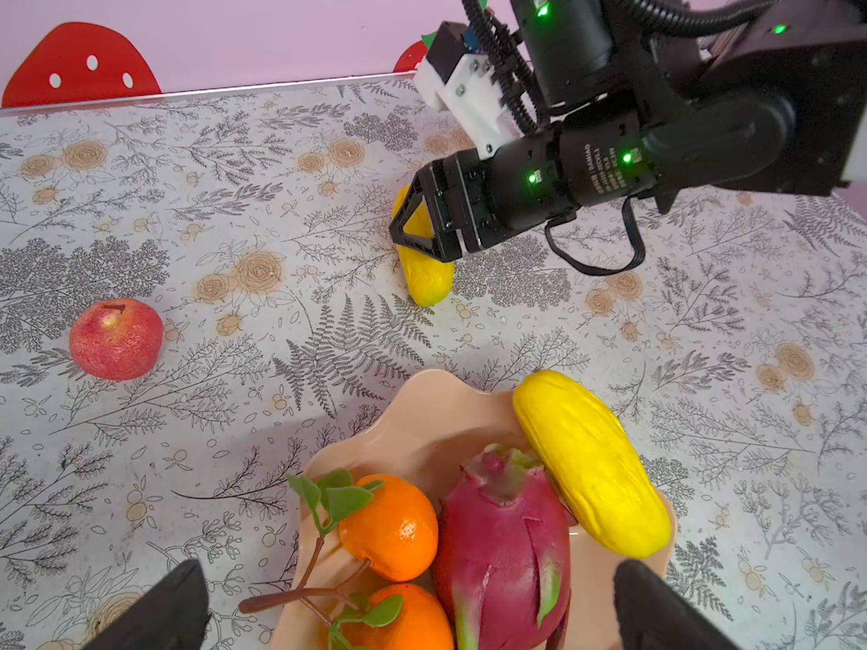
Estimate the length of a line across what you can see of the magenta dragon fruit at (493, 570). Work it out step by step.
True span: about 7.5 cm
Opposite edges: (433, 571), (569, 570)
Span in the image = sqrt((569 - 433)^2 + (571 - 570)^2) = 136 px
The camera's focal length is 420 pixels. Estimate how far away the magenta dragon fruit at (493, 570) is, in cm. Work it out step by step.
Depth = focal length * true span / span in the image = 420 * 7.5 / 136 = 23.2 cm
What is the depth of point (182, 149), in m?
0.444
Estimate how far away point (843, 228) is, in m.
0.509
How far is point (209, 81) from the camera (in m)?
0.465
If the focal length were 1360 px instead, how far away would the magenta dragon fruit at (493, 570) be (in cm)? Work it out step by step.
Depth = focal length * true span / span in the image = 1360 * 7.5 / 136 = 75.0 cm
